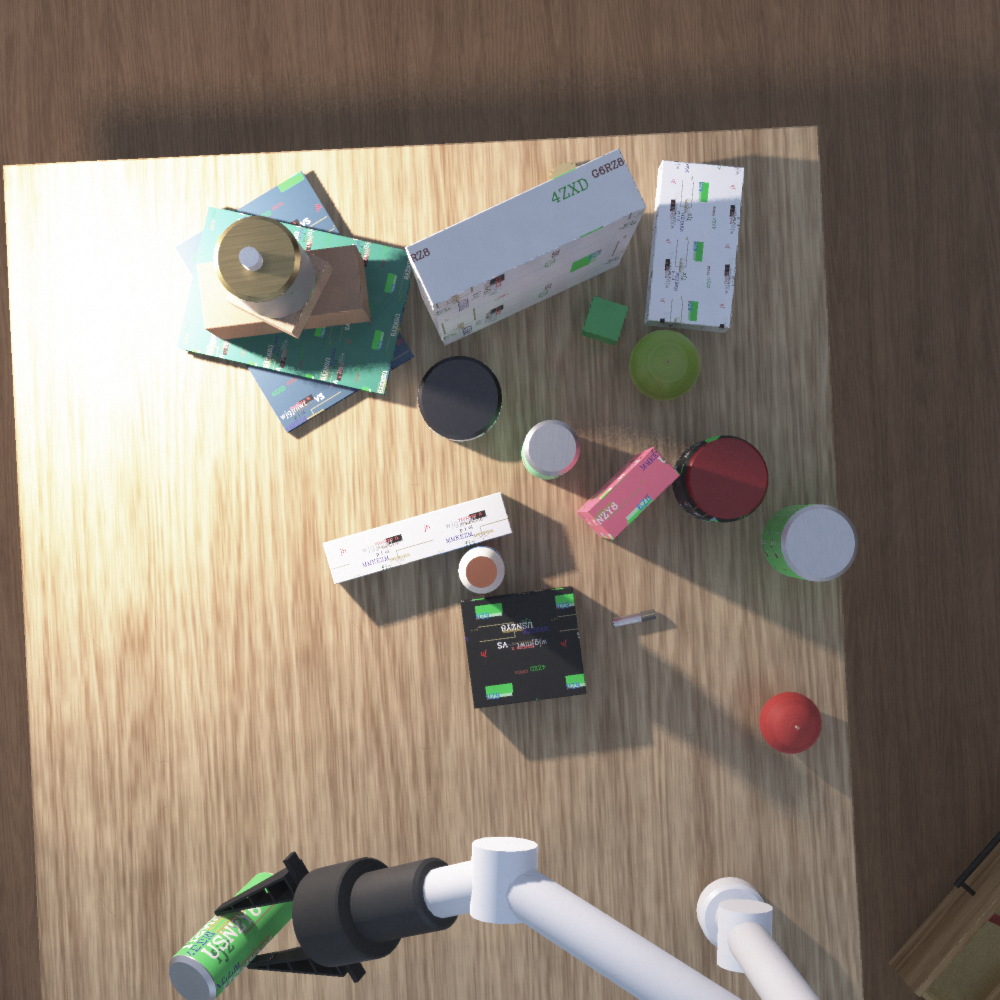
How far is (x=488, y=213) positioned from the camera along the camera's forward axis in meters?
1.230

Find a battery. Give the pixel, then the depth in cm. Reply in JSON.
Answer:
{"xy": [633, 618], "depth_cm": 150.4}

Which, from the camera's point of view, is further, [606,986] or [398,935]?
[606,986]

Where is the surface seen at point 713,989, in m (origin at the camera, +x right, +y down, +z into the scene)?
(0.153, 0.350, 1.054)

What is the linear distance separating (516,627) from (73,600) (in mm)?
456

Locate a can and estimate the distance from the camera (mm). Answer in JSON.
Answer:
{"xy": [460, 398], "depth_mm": 1482}

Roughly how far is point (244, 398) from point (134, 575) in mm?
214

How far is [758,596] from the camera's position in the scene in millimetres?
1515

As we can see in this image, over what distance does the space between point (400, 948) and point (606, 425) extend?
1.892 feet

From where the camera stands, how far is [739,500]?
1.411m

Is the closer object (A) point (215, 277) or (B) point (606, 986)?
(A) point (215, 277)

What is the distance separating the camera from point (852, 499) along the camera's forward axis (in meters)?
2.446

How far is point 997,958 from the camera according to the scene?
242.9 centimetres

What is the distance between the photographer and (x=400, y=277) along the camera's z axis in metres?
1.493

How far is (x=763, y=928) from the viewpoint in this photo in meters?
1.382

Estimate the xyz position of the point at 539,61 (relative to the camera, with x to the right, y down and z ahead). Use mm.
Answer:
(66, -730, 2453)

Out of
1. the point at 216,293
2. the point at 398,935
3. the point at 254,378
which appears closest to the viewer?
the point at 398,935

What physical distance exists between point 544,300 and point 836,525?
0.376 meters

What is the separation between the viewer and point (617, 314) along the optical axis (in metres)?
1.481
